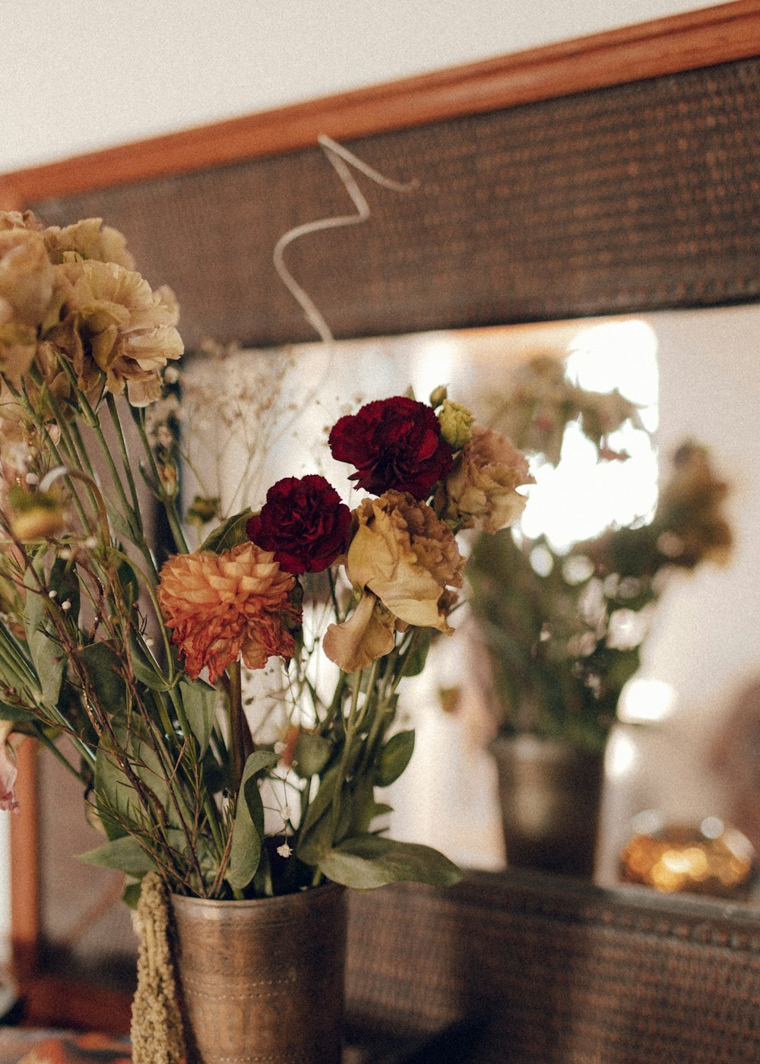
The dark red carnation @ column 393, row 447 — depth? -> Maybe 0.638 m.
Which is nearer to us in this shot, the point at column 547, row 882 or the cream colored carnation @ column 116, row 329? -> The cream colored carnation @ column 116, row 329 sits closer.
Give the depth of the point at column 195, row 166 relative to the camera. -> Depth: 0.922 m.
Checking: how far is the point at column 489, row 33 from my camera right now? -> Roughly 0.831 m.
What is the depth value of the point at column 694, row 409? -> Close to 0.812 m.
